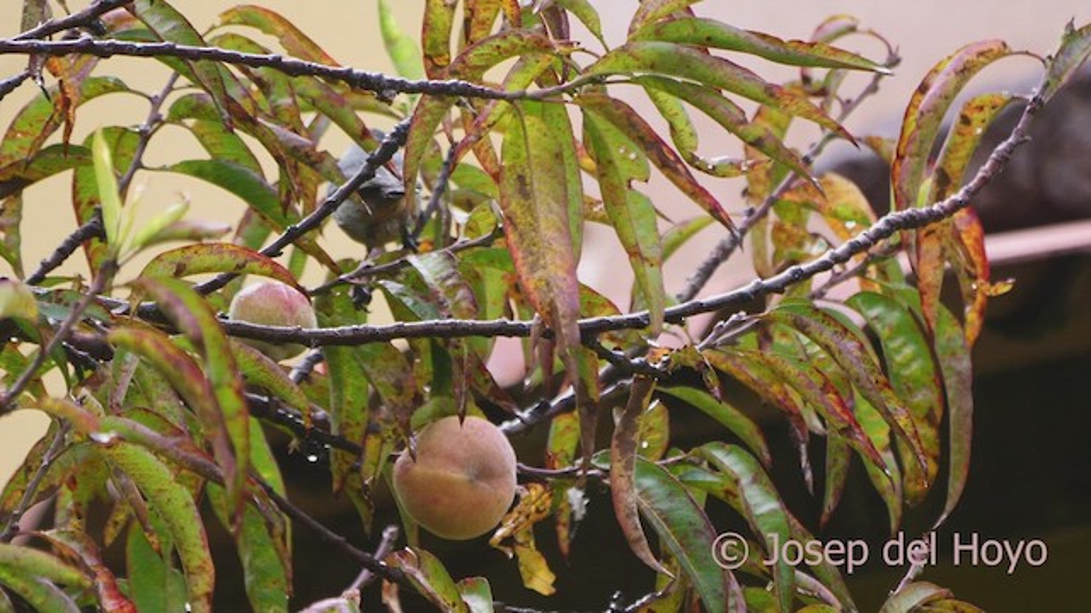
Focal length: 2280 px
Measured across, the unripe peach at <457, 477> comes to 48 millimetres.
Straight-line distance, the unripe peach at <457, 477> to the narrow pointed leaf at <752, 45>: 265 millimetres.
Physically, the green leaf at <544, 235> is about 124 millimetres in length.
